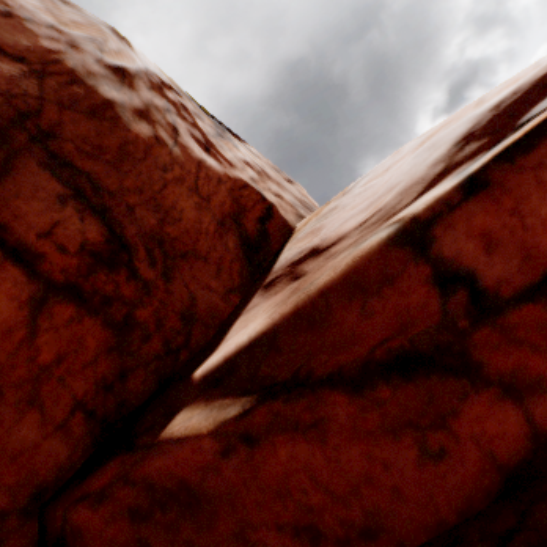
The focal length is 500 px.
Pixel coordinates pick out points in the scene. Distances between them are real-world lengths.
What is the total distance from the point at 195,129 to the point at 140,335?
3903mm

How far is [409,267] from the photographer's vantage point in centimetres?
432

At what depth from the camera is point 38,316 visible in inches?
199

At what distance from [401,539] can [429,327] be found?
1480mm

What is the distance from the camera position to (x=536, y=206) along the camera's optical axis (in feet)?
12.7

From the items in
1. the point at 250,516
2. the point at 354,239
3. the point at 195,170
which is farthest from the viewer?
the point at 195,170

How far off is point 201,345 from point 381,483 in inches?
116

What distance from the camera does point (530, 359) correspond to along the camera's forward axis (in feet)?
11.5

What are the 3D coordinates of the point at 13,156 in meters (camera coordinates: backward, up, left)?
(-5.06, 1.16, 2.51)

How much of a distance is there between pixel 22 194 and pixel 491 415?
4618 millimetres

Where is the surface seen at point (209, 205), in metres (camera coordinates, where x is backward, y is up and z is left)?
(-7.21, 1.00, 0.88)

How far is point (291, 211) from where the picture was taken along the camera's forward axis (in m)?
8.52

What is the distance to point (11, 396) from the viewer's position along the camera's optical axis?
4873mm

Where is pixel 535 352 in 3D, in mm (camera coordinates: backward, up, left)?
(-3501, -560, -1879)

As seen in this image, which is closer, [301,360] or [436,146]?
[301,360]

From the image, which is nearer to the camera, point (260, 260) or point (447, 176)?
point (447, 176)

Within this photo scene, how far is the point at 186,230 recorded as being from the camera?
6679 mm

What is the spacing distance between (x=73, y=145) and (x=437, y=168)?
406 cm

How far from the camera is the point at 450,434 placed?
360 centimetres

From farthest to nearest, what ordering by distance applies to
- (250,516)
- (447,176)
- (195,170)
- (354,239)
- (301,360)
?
(195,170) → (354,239) → (447,176) → (301,360) → (250,516)

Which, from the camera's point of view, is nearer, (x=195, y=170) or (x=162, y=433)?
(x=162, y=433)

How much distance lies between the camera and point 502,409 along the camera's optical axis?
348cm

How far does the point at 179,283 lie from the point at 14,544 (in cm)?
288
